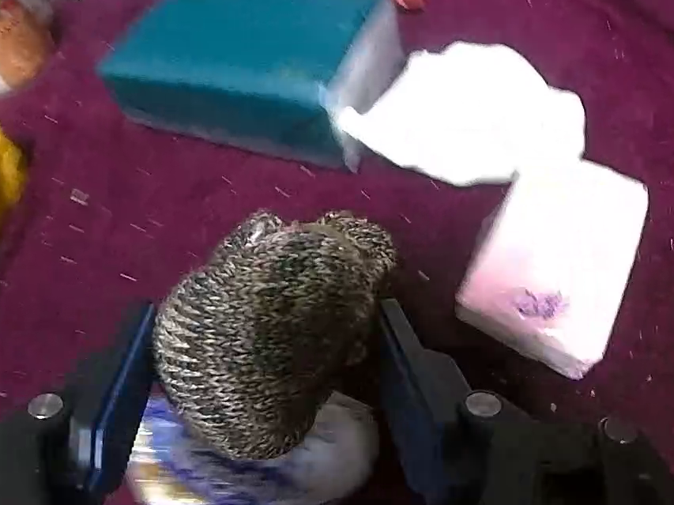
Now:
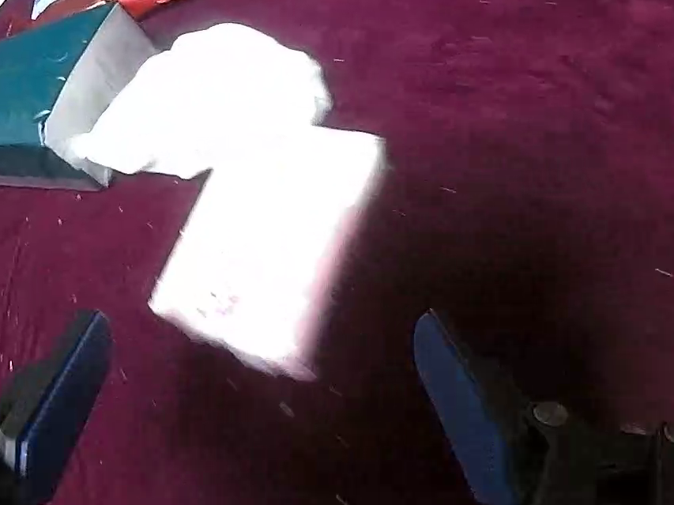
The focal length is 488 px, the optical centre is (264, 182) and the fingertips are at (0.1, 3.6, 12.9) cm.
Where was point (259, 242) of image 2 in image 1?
[568, 256]
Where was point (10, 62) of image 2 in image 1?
[251, 13]
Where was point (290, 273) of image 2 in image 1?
[606, 286]
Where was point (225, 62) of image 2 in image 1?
[500, 81]
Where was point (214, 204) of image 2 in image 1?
[524, 213]
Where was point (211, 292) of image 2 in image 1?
[528, 292]
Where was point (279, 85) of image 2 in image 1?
[547, 118]
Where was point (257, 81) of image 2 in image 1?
[528, 108]
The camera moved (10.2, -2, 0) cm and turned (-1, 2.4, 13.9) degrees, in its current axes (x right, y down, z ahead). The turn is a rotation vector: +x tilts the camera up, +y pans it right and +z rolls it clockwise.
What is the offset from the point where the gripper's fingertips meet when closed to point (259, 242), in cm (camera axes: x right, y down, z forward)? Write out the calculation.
Same point in image 1: (568, 256)
Lens distortion: too large to triangulate
Depth: about 14.5 cm
Right of the camera = (x - centre x) * depth / focal length = (259 - 264) * 14.5 / 488 = -0.1 cm
Down from the camera = (y - centre y) * depth / focal length = (242 - 182) * 14.5 / 488 = 1.8 cm
From the fingertips = (right, down, depth) - fingertips = (-0.1, 1.8, 14.5) - (0.1, 3.6, 12.9) = (-0.2, -1.8, 1.6) cm
Between the fingers? no
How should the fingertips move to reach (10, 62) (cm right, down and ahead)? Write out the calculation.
Same point in image 1: (251, 13)
Lens distortion: too large to triangulate
Depth: about 24.1 cm
Right of the camera: about -14.3 cm
Down from the camera: about -6.8 cm
From the fingertips = (right, down, depth) - fingertips = (-14.3, -6.8, 24.1) - (0.1, 3.6, 12.9) = (-14.4, -10.4, 11.2) cm
Between the fingers? no
